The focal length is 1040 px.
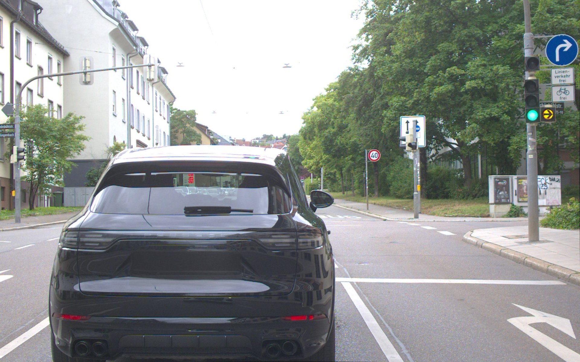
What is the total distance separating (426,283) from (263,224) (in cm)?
782

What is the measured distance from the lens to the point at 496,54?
139 ft

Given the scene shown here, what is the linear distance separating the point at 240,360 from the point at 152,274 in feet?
2.51

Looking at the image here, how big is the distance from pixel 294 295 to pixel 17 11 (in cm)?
5062

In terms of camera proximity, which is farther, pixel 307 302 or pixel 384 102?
pixel 384 102

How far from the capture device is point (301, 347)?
21.2ft

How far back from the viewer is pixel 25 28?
55895mm

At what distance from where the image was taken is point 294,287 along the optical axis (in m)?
6.60

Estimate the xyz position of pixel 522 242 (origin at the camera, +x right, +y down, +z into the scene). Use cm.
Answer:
(447, 123, 1975)

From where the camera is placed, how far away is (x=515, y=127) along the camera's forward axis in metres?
41.3

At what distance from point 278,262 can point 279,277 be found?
9 centimetres

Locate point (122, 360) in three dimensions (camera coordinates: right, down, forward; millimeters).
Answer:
(-1043, 1146, 6504)

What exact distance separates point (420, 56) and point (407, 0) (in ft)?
9.50

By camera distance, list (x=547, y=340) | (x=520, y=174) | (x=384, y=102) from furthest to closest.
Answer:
(x=384, y=102)
(x=520, y=174)
(x=547, y=340)

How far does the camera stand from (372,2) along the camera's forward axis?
54.4 m

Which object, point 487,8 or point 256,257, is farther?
point 487,8

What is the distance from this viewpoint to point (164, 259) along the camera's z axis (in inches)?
251

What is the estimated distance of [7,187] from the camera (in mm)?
44809

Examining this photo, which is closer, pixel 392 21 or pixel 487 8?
pixel 487 8

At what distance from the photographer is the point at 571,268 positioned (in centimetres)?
1498

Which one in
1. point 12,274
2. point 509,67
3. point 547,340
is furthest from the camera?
point 509,67

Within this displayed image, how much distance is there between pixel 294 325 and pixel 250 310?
305 mm

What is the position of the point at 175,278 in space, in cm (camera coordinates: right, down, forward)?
(-70, 63, 642)
